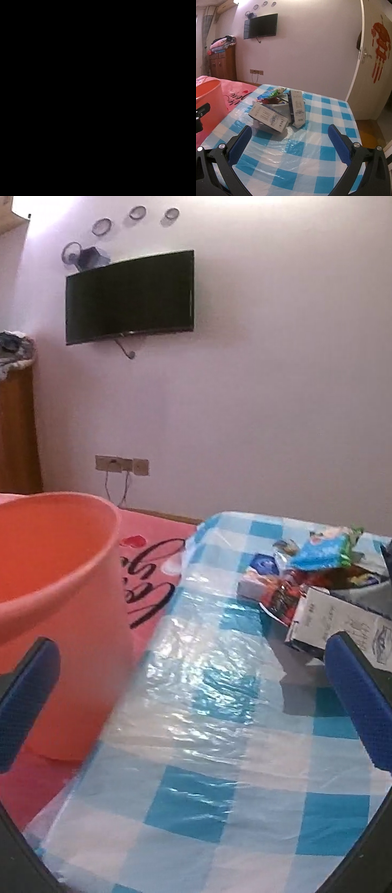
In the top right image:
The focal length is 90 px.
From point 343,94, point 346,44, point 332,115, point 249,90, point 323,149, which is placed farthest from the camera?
point 343,94

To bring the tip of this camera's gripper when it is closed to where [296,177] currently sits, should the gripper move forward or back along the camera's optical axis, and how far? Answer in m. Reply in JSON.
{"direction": "forward", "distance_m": 0.056}

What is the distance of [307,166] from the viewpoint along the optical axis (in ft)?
0.703

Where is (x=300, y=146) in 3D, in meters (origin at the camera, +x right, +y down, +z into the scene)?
(0.022, 0.160, 0.275)

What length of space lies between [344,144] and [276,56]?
1677 mm

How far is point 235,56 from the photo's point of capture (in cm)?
170.5

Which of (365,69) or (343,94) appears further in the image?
(343,94)

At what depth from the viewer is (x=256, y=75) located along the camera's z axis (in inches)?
71.40

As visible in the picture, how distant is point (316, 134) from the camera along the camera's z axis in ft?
1.066

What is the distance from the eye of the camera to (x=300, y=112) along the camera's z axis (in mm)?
349

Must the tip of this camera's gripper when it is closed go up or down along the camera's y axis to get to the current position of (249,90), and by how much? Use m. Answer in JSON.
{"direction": "up", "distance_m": 0.106}

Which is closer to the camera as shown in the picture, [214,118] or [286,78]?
[214,118]

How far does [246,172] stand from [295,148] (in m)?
0.172

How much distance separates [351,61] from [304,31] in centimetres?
87.2

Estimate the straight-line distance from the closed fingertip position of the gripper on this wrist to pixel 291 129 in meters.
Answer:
0.223

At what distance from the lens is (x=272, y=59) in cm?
155.0

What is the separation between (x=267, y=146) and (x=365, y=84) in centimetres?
131.8

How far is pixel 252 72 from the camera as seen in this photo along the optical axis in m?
1.804

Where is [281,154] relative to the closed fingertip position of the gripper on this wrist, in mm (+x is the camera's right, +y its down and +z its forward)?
(-33, 132, 117)

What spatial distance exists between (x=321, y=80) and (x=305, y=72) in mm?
300

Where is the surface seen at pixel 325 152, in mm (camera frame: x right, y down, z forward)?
(107, 180, 261)

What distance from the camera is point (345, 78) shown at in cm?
135.2

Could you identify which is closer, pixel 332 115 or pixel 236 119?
pixel 236 119

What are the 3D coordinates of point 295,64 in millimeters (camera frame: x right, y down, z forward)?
(34, -556, 1497)

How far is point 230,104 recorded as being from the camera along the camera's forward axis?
0.561 meters

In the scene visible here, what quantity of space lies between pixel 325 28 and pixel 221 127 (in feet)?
5.305

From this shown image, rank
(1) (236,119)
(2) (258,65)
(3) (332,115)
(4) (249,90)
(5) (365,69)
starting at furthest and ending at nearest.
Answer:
(2) (258,65), (5) (365,69), (4) (249,90), (3) (332,115), (1) (236,119)
